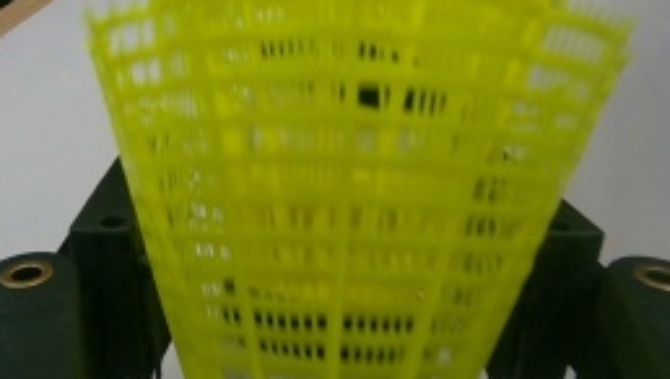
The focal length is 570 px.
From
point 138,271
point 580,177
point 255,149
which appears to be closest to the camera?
point 255,149

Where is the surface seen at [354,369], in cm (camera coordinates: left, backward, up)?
(-0.2, -6.9, -2.2)

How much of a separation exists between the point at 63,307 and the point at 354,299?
36 mm

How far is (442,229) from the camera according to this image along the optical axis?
0.212 feet

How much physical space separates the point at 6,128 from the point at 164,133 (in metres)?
0.287

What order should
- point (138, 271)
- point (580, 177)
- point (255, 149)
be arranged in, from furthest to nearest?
point (580, 177) → point (138, 271) → point (255, 149)

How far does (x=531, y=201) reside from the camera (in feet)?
0.217

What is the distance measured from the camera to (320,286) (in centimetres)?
6.6

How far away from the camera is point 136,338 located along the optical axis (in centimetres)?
8.4

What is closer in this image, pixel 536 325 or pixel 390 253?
pixel 390 253

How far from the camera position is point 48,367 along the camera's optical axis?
5.7 cm

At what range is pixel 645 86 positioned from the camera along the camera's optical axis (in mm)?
265

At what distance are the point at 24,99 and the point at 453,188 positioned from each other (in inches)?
12.88

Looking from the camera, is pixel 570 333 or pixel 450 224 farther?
pixel 570 333

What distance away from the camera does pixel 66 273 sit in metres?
0.073

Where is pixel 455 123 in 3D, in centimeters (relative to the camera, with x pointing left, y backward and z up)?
(-1.2, -6.0, 0.7)

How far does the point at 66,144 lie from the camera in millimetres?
278

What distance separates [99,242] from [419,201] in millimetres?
46

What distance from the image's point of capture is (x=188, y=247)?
0.067 metres

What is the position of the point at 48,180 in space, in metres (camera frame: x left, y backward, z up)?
(0.137, -0.255, 0.004)

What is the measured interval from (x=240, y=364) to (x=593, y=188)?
0.185 metres

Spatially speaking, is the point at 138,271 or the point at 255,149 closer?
the point at 255,149

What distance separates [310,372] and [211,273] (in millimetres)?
17
